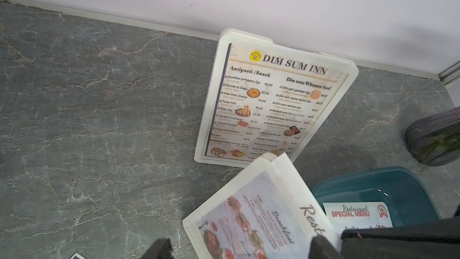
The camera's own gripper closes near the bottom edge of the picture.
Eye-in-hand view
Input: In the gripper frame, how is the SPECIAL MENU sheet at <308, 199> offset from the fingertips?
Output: Right: 2.0 inches, down: 1.2 inches, forward: 2.3 inches.
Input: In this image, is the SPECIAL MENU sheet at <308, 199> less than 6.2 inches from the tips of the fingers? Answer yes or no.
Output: Yes.
